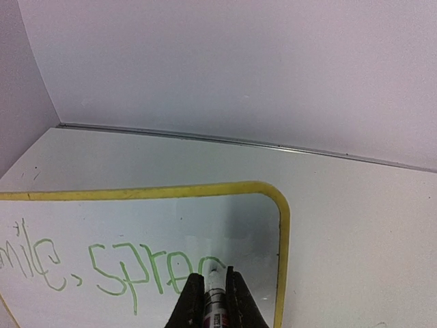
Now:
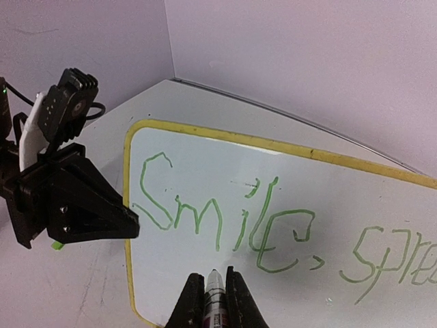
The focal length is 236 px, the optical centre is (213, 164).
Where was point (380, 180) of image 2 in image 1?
[76, 205]
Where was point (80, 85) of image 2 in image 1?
moved
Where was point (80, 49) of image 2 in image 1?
out of view
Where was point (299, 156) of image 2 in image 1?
[25, 200]
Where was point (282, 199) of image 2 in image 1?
[31, 233]
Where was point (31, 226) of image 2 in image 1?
moved
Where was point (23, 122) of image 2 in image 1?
moved
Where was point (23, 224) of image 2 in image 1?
moved
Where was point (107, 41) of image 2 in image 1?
out of view
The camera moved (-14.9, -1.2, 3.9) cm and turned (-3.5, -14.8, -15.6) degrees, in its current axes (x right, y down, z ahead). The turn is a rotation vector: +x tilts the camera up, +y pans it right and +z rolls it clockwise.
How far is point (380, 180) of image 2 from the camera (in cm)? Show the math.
Same point in image 1: (76, 205)
Lens distortion: too large to triangulate
Estimated depth ~ 11.1 cm
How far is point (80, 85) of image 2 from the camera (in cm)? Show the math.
Same point in image 1: it moved, so can't triangulate
Estimated depth ~ 13.5 cm
